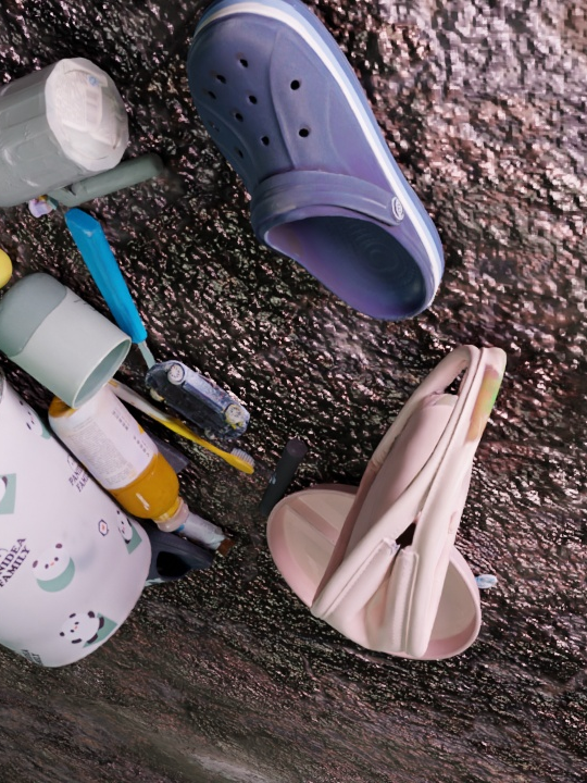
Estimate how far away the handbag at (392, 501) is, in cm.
74.1
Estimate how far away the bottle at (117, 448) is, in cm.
100.1
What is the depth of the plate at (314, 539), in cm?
98.6
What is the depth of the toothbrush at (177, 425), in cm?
98.4
